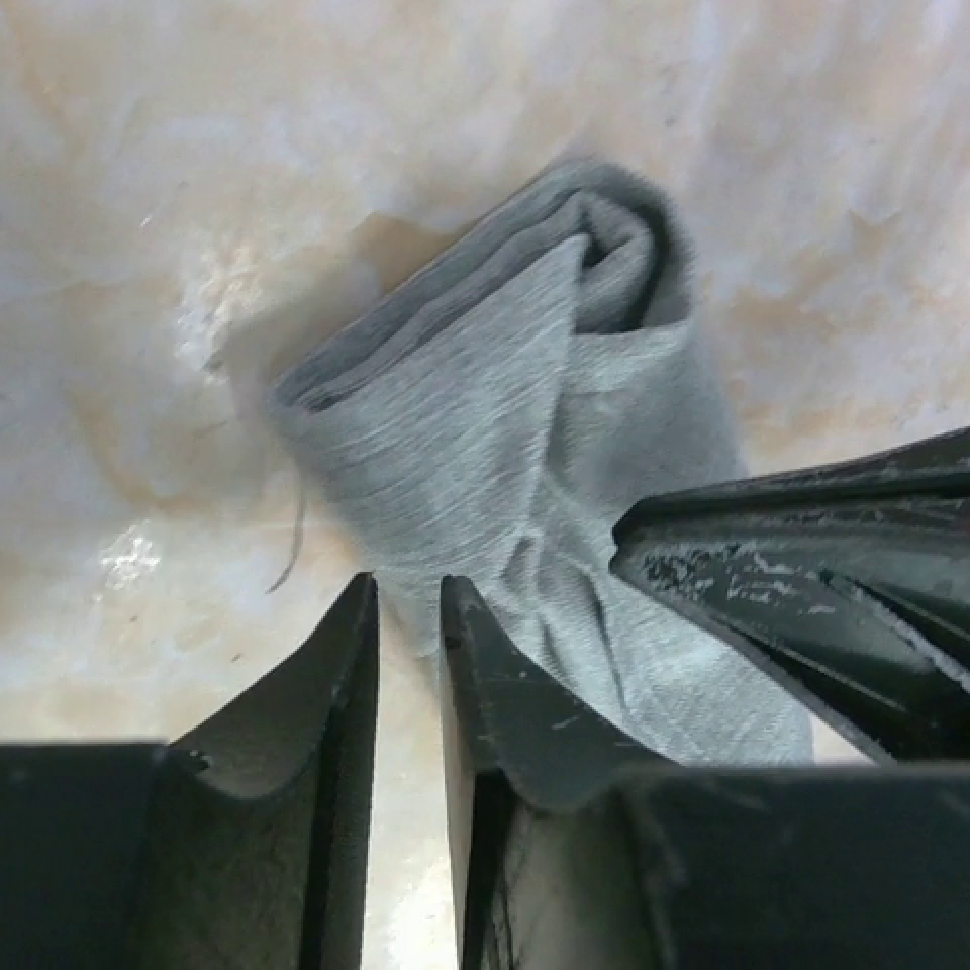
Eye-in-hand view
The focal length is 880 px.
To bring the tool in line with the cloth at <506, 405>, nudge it right.
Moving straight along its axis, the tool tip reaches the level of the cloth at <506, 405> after 0.026 m.
